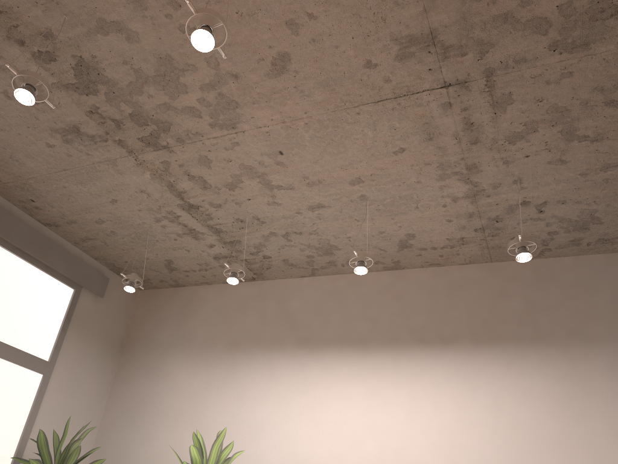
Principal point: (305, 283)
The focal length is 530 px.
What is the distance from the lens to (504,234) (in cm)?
322

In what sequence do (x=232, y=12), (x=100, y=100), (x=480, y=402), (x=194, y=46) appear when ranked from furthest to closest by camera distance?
1. (x=480, y=402)
2. (x=100, y=100)
3. (x=232, y=12)
4. (x=194, y=46)

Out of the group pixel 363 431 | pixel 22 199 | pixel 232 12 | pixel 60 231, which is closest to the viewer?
pixel 232 12

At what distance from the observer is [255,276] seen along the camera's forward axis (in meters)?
4.22

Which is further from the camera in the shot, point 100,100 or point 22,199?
point 22,199

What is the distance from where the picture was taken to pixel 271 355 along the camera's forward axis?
392 centimetres

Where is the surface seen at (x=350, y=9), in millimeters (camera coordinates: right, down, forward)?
(172, -1040, 2021)

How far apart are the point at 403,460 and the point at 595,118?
82.3 inches

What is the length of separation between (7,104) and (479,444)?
10.4 feet

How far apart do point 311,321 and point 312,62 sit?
2040mm

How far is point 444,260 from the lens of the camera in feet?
11.8

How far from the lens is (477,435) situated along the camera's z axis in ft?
10.1

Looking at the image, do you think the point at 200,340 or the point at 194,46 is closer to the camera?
the point at 194,46

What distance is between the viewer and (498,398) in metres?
3.13

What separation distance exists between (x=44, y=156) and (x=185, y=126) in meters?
1.02

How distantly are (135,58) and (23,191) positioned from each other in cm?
166

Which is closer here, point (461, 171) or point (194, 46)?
point (194, 46)

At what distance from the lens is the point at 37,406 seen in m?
3.78

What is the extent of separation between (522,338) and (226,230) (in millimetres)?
2024

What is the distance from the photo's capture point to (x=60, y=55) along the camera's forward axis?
7.97ft

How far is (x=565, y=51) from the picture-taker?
6.73 feet

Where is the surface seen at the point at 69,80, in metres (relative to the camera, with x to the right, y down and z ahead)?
(-1.13, -0.98, 2.57)

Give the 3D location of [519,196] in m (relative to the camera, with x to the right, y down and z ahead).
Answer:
(1.10, -0.45, 2.74)
